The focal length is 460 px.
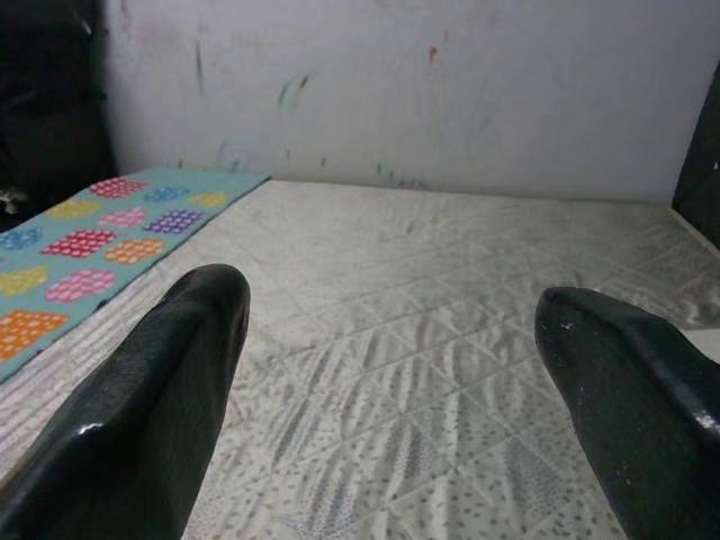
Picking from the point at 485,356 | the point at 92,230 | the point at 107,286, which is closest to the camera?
the point at 485,356

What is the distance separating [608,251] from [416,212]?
484 millimetres

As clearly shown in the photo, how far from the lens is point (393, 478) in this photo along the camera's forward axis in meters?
0.539

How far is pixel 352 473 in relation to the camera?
54.5cm

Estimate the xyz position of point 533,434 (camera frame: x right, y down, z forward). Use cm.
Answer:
(22.0, 21.6, 59.8)

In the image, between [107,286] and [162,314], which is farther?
[107,286]

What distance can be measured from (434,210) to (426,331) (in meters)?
0.564

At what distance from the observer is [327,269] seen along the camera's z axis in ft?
3.241

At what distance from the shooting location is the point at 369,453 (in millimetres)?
570

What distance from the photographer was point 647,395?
0.222 ft

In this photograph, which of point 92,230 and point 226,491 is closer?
point 226,491

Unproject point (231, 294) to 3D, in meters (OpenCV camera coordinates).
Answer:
(-0.027, 0.005, 0.092)

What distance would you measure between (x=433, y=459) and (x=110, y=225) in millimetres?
1042

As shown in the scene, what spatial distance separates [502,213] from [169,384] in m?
1.275

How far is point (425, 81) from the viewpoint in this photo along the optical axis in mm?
1318

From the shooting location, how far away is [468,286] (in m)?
0.925

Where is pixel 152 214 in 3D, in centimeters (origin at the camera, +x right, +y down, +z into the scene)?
(-58.3, -14.9, 125.5)

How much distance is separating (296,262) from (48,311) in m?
0.479

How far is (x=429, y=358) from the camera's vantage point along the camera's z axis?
2.395 ft

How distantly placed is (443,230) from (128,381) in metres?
1.134

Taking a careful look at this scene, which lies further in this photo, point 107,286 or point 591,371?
point 107,286

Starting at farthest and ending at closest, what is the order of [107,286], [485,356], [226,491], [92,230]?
[92,230] → [107,286] → [485,356] → [226,491]

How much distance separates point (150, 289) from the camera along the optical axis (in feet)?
3.026
